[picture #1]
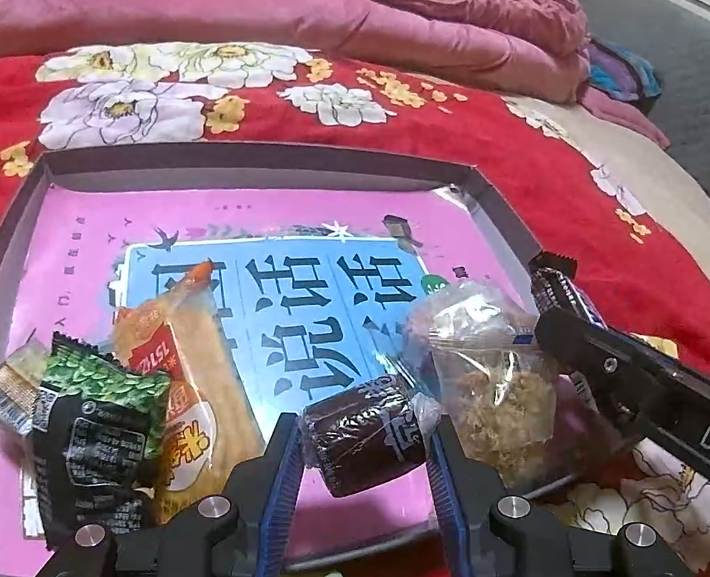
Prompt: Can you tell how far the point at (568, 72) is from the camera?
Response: 87.5 centimetres

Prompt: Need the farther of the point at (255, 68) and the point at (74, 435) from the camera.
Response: the point at (255, 68)

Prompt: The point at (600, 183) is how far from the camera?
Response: 44.4 centimetres

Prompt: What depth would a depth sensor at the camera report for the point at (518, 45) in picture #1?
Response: 71.2 centimetres

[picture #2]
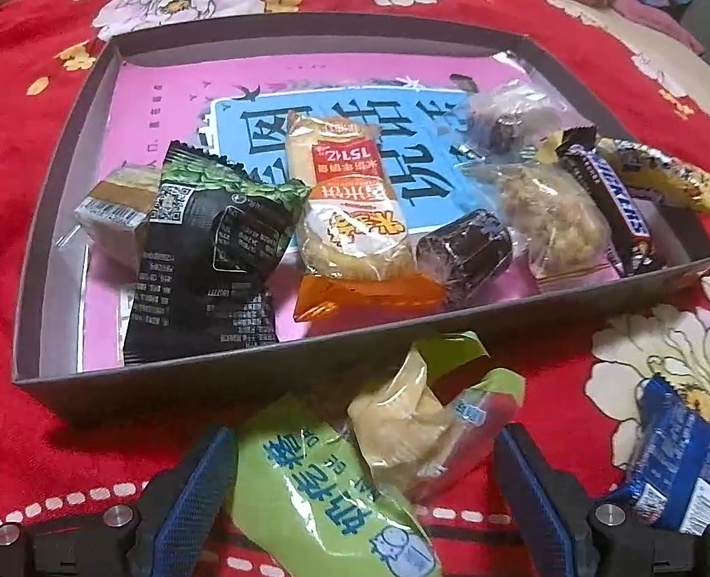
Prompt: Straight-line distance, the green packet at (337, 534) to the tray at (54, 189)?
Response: 15.8 centimetres

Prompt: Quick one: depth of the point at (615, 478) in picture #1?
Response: 17.9 centimetres

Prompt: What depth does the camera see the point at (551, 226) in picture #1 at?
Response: 32.2 centimetres

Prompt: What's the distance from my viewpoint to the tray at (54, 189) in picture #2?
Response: 13.4 centimetres

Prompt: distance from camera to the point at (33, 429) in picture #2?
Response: 10.1 centimetres

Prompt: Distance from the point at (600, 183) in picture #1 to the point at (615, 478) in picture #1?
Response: 38.6 centimetres

